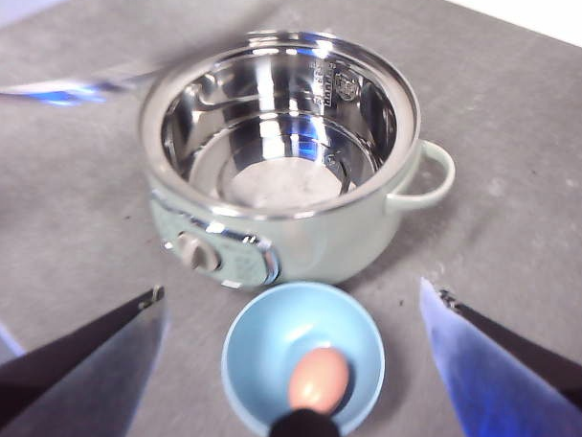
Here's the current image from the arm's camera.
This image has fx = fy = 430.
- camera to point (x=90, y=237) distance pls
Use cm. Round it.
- 45 cm
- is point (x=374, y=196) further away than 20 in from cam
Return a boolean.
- false
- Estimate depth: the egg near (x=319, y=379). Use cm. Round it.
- 33 cm
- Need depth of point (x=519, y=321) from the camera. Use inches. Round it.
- 15 in
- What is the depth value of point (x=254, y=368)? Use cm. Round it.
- 35 cm
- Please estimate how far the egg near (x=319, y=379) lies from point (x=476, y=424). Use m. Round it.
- 0.23 m
